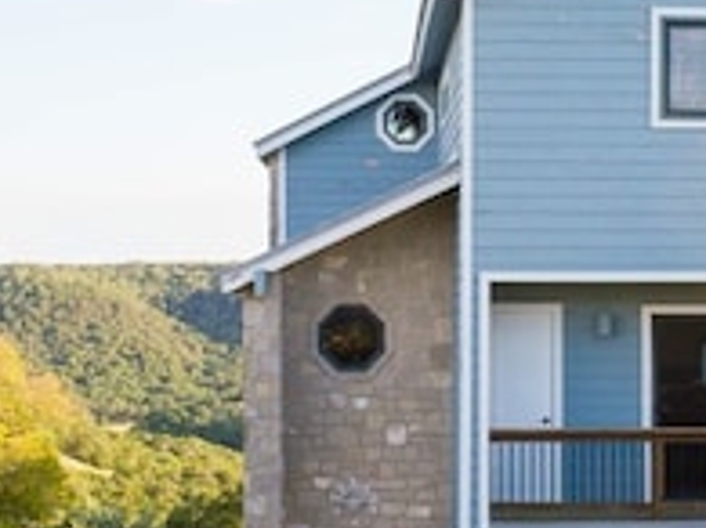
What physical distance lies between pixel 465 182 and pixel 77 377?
49581 mm

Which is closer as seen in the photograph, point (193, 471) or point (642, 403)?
point (642, 403)

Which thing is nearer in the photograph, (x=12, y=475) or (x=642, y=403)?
(x=642, y=403)

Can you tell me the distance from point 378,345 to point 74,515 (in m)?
18.3

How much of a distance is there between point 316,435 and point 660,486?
11.1ft

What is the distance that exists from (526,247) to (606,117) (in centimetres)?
142

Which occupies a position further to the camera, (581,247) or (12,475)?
(12,475)

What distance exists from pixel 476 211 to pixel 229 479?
28.5 m

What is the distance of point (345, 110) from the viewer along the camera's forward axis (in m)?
17.9

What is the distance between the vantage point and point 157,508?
3452cm

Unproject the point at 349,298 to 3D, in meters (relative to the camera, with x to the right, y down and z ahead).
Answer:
(-0.02, 0.34, 14.34)

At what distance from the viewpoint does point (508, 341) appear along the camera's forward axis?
14477 mm

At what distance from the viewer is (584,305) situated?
47.5ft

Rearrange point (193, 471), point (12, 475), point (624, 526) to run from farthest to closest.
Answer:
point (193, 471) → point (12, 475) → point (624, 526)

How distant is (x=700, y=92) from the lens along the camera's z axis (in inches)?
528

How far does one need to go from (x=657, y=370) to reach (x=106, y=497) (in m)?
26.7

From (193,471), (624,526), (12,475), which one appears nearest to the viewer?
(624,526)

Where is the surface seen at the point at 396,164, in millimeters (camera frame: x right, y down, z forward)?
(551, -1223, 18006)

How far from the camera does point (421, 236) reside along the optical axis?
14.4 meters

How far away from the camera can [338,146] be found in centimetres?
1816

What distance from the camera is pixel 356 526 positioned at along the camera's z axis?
14.3 meters

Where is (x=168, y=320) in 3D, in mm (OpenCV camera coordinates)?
(-8597, 2664, 69249)

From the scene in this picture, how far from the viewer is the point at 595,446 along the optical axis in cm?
1388
